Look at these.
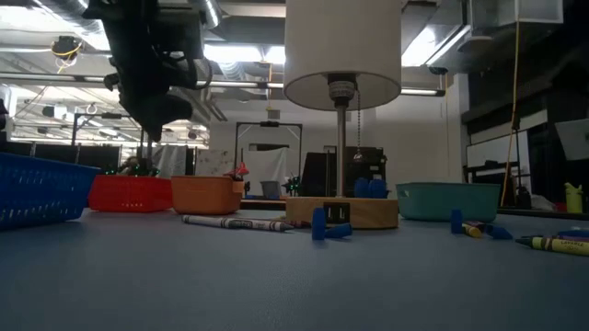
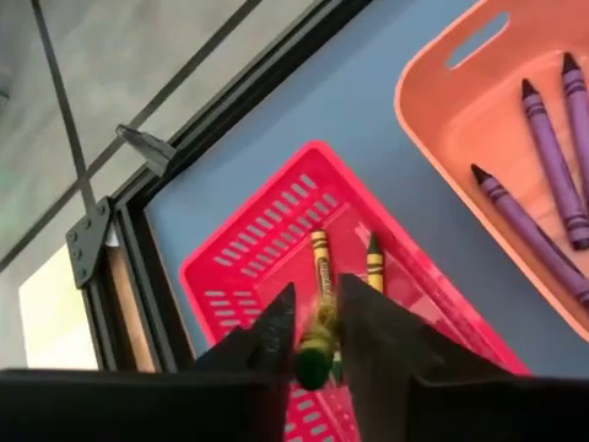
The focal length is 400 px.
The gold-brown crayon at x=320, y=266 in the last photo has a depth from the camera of 24.6cm.
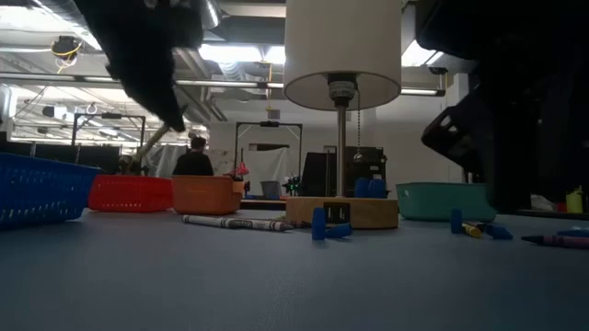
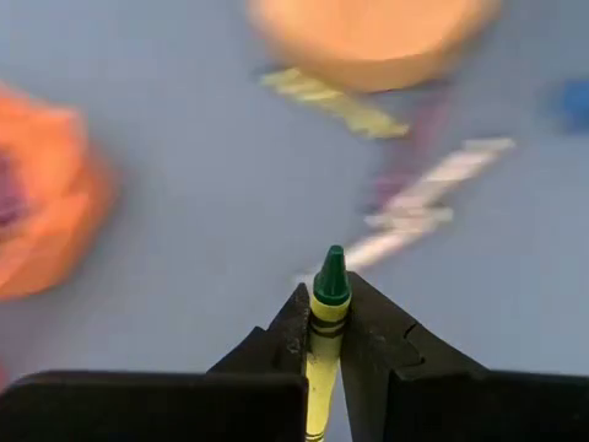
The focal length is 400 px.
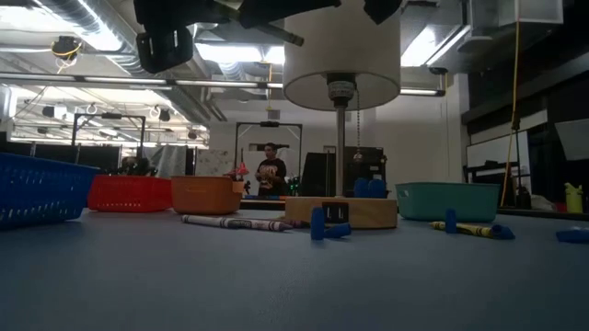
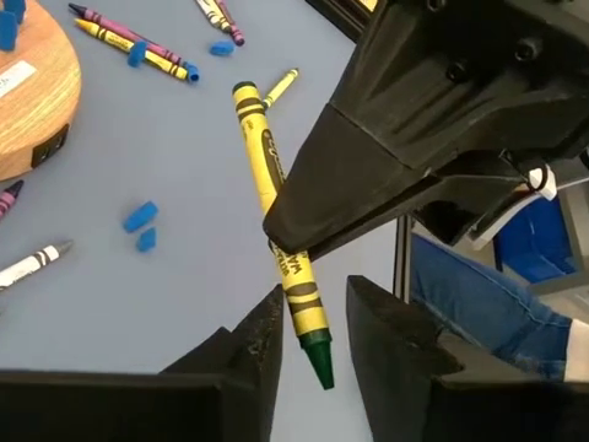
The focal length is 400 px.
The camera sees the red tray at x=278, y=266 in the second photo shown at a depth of 26.4cm.
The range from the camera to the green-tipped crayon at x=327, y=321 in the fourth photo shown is 8.7cm.
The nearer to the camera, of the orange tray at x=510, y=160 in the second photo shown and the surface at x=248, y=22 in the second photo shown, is the orange tray at x=510, y=160 in the second photo shown.
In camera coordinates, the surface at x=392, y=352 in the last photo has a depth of 7.2cm.
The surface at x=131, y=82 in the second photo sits 183.7cm from the camera.
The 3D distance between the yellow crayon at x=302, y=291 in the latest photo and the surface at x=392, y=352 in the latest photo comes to 3.3cm.
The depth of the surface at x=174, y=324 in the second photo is 29.0cm.
